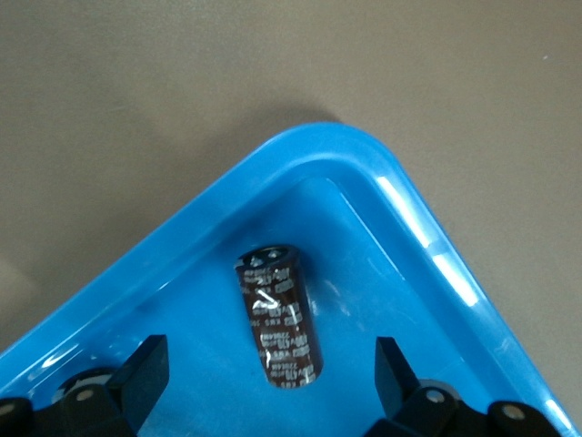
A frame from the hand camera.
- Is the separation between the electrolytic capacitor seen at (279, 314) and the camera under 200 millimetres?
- yep
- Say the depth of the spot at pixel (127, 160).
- 159 millimetres
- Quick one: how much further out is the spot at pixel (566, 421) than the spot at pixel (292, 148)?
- 40 millimetres
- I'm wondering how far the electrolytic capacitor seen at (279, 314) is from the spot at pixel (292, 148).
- 69 millimetres
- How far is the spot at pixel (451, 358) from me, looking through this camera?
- 192 millimetres
